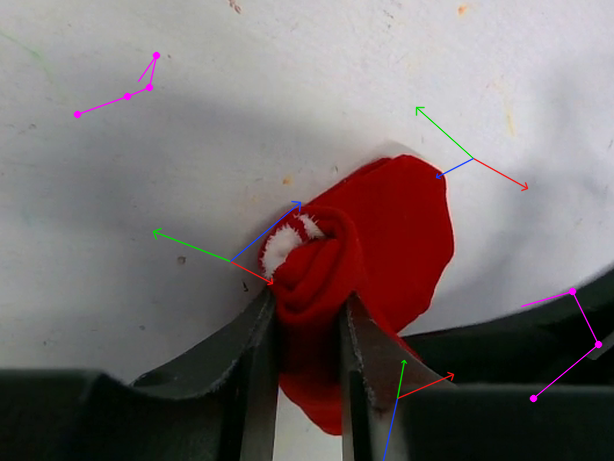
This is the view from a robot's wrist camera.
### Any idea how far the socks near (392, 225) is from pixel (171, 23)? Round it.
approx. 4 inches

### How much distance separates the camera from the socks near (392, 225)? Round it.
approx. 7 inches

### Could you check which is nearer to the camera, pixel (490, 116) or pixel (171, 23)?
pixel (171, 23)

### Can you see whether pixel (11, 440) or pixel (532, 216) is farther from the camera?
pixel (532, 216)

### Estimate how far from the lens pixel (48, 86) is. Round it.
approx. 4 inches

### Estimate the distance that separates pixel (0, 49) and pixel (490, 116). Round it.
approx. 8 inches

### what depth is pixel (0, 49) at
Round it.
approx. 4 inches

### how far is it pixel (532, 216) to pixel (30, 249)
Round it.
approx. 10 inches

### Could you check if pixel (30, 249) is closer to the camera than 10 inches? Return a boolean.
true

